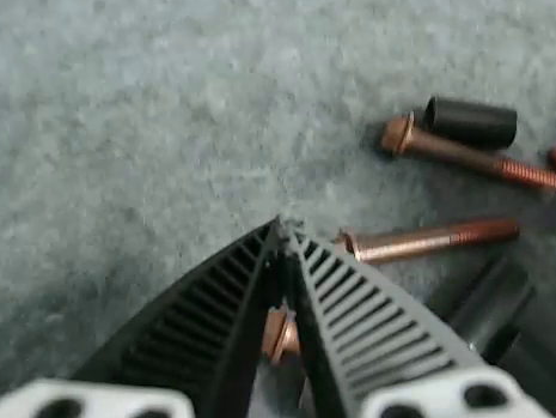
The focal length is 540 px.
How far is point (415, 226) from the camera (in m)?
0.20
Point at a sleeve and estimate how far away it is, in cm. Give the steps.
Location: (471, 121)
Endpoints: (462, 143), (469, 102)
Size in the image = √((469 − 462)² + (143 − 102)²) = 42 px
Actual size ≈ 1.7 cm
Distance from the camera = focal length × actual size ÷ size in the image = 540 × 1.7 ÷ 42 = 21.9 cm
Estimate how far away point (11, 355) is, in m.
0.16
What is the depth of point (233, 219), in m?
0.19
